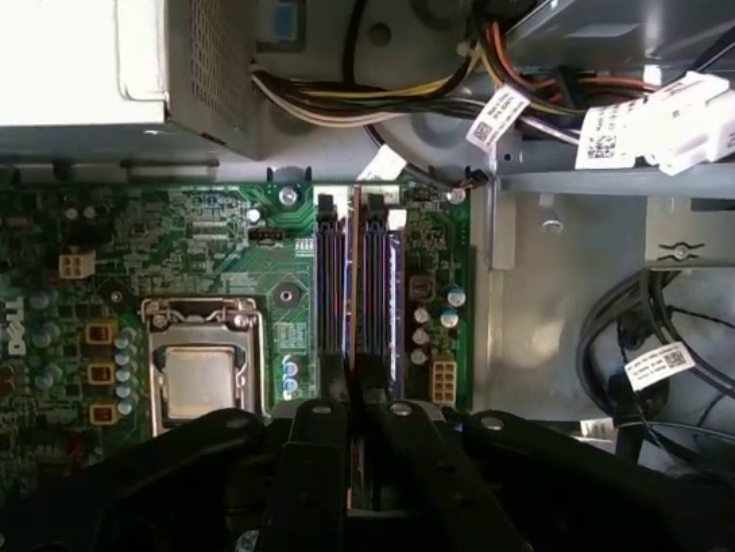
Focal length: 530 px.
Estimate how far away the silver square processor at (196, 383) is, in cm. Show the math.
Physical size ~ 3.0 cm
Edges: (165, 383), (233, 383)
Size in the image = 233 - 165 = 68 px
Distance from the camera = focal length * physical size / size in the image = 530 * 3.0 / 68 = 23.4 cm
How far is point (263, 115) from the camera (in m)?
0.236
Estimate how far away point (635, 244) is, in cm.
24.9
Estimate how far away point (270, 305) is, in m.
0.235
